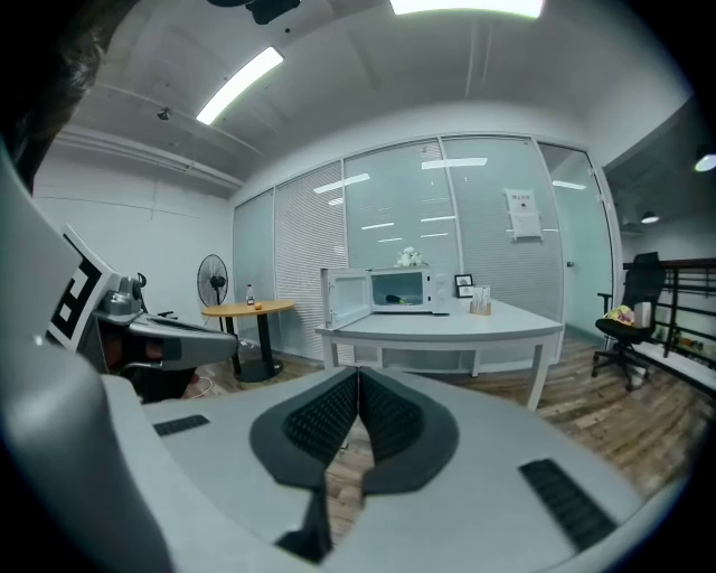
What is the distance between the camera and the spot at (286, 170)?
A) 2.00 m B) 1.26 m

A

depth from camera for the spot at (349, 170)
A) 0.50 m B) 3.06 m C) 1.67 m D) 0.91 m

C

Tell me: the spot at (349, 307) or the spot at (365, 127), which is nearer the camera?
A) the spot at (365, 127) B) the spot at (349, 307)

B

